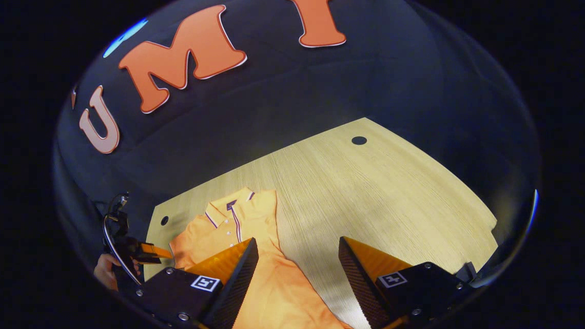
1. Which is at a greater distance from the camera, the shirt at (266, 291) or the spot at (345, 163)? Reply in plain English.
the spot at (345, 163)
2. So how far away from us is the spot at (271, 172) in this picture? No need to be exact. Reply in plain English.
Somewhere near 53 cm.
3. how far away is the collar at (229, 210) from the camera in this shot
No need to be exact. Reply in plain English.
Maybe 44 cm.
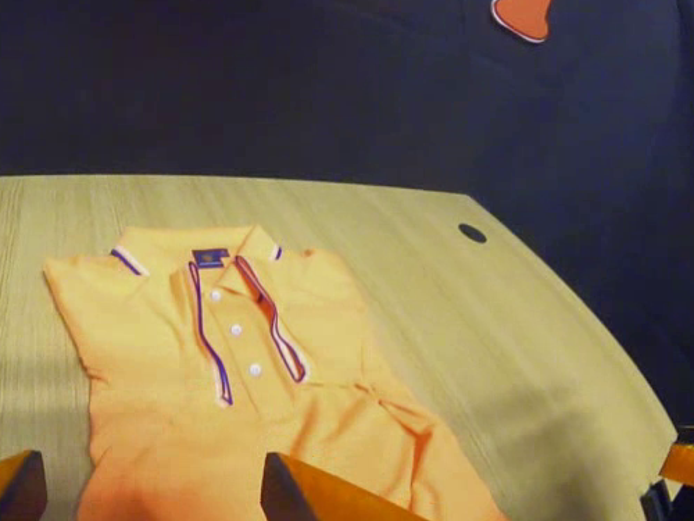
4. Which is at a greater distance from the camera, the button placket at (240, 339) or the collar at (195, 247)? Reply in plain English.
the collar
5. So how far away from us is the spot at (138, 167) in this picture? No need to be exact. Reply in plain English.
Somewhere near 53 cm.
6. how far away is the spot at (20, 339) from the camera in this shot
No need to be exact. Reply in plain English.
Maybe 27 cm.
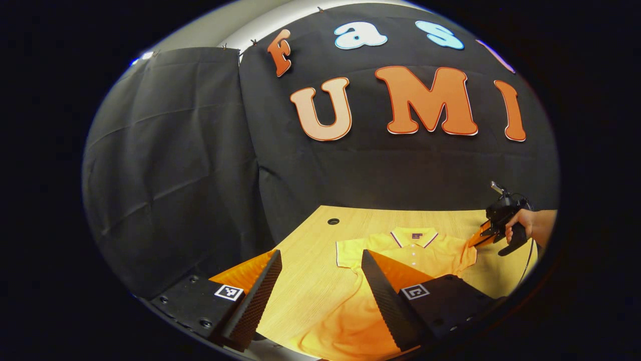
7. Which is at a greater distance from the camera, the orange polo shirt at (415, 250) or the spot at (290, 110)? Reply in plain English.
the spot at (290, 110)
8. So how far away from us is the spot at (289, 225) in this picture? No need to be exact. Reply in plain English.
Somewhere near 96 cm.
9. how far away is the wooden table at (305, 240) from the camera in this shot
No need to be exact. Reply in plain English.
Maybe 63 cm.
